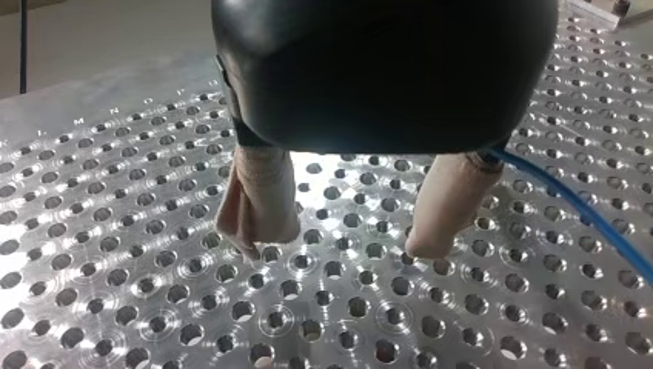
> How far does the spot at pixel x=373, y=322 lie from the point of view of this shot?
Estimated at 17.6cm.
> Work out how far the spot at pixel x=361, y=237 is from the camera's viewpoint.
Roughly 20.4cm.
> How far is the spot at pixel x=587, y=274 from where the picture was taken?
Roughly 18.7cm from the viewpoint.
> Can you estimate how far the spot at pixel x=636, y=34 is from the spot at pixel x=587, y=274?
Around 21.9cm.
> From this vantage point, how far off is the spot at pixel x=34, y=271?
Somewhere near 19.8cm.
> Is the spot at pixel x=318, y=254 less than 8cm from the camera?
No
